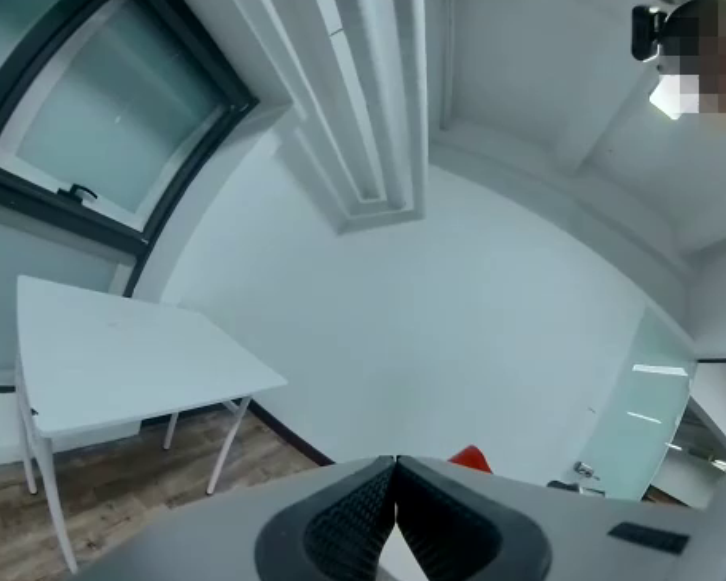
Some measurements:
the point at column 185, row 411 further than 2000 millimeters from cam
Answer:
no
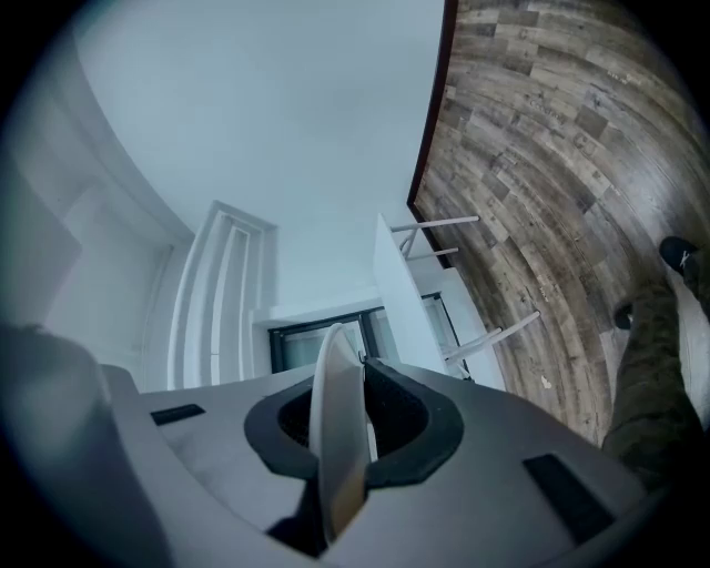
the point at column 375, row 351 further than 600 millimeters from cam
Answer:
yes
